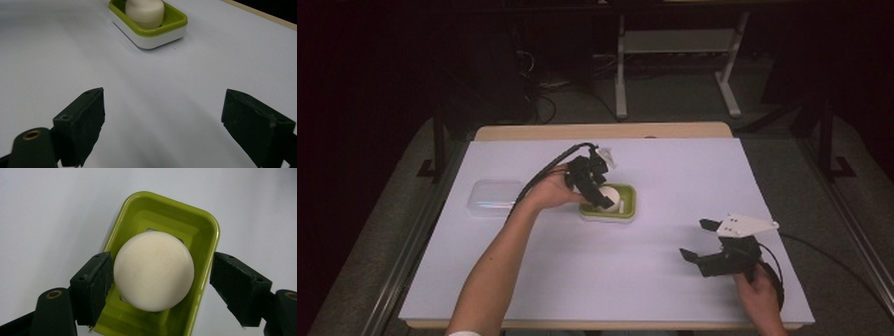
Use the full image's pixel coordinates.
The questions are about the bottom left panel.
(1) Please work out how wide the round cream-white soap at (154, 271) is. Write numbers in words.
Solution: Six centimetres
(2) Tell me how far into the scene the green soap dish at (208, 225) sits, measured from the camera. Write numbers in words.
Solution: Fourteen centimetres
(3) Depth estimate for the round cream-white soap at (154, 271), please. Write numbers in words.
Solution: Twelve centimetres
